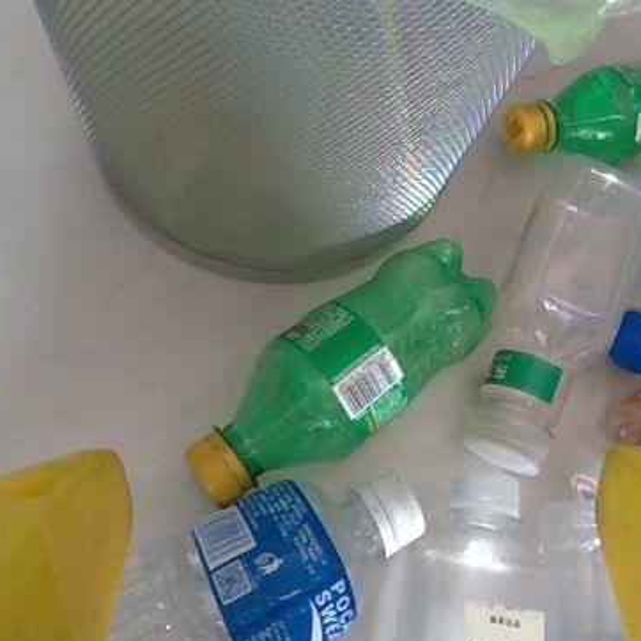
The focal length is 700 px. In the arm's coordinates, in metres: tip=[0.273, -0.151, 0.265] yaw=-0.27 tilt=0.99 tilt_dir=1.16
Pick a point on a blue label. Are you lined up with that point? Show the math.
Blue label: pixel (270, 558)
Where the gripper would land, going straight down: (263, 578)
Gap right in the image ≈ 0.001 m
Gap up in the image ≈ 0.007 m
Image right, in the arm's axes = (cos(yaw), sin(yaw)) = (cos(-0.27), sin(-0.27)) = (0.964, -0.267)
Image up, in the arm's axes = (-sin(yaw), cos(yaw)) = (0.267, 0.964)
Move = gap right * image right + gap up * image up = 0.001 * (0.964, -0.267) + 0.007 * (0.267, 0.964) = (0.003, 0.006) m
New position = tip + move = (0.273, -0.151) + (0.003, 0.006) = (0.276, -0.145) m
Length of the move = sqrt(0.003^2 + 0.006^2) = 0.007 m
Lined up (within 0.02 m)? 0.007 < 0.02, so yes
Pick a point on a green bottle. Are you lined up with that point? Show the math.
Green bottle: pixel (333, 378)
Where the gripper would land, going straight down: (263, 578)
Gap right in the image ≈ 0.025 m
Gap up in the image ≈ 0.077 m
Image right, in the arm's axes = (cos(yaw), sin(yaw)) = (cos(-0.27), sin(-0.27)) = (0.964, -0.267)
Image up, in the arm's axes = (-sin(yaw), cos(yaw)) = (0.267, 0.964)
Move = gap right * image right + gap up * image up = 0.025 * (0.964, -0.267) + 0.077 * (0.267, 0.964) = (0.045, 0.068) m
New position = tip + move = (0.273, -0.151) + (0.045, 0.068) = (0.318, -0.083) m
Length of the move = sqrt(0.045^2 + 0.068^2) = 0.082 m
Lined up (within 0.02 m)? 0.082 >= 0.02, so no
